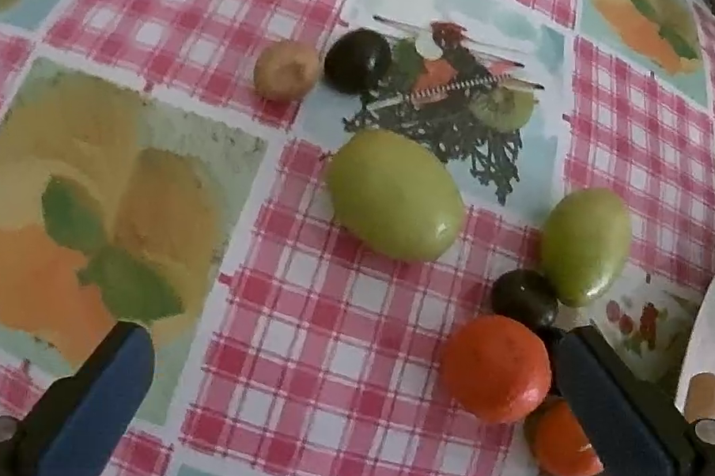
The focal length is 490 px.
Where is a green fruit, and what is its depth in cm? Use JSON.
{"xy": [392, 192], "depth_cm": 15.9}
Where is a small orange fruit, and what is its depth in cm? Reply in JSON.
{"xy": [493, 364], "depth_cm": 14.7}
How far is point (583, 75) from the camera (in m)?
0.242
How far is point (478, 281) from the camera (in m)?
0.190
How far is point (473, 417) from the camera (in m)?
0.171
